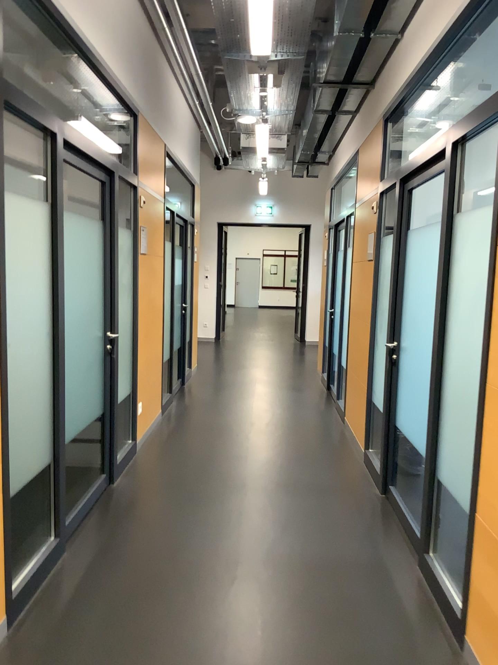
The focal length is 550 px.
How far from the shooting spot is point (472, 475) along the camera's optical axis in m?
2.10

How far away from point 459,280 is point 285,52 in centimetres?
295

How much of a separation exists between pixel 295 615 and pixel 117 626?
745 millimetres

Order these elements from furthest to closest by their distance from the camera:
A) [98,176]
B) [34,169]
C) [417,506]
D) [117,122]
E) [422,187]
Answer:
[117,122]
[98,176]
[422,187]
[417,506]
[34,169]

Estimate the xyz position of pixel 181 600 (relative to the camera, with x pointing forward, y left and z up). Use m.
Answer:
(2.44, 0.30, -1.19)

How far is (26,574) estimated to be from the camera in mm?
2377

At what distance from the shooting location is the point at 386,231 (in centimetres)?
381

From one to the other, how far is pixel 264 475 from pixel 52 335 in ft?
6.73

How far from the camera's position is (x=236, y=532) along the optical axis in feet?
10.1

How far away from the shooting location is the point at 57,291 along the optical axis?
8.23 ft

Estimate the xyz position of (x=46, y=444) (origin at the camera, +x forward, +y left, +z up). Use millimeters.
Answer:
(2529, 929, -519)

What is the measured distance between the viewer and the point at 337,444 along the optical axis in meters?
4.72

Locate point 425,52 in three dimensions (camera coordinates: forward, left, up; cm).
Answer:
(287, -91, 144)

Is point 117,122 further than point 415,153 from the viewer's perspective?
Yes

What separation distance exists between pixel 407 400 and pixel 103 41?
2797 millimetres

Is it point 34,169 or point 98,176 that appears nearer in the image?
point 34,169

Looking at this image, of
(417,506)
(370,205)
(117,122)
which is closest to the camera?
(417,506)

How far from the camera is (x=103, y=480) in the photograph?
3.58m

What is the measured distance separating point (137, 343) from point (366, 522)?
2.19 meters

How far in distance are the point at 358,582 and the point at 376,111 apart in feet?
10.5

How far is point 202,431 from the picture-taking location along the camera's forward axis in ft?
16.2

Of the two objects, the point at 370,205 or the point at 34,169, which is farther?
the point at 370,205

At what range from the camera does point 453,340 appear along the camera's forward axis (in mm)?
2471
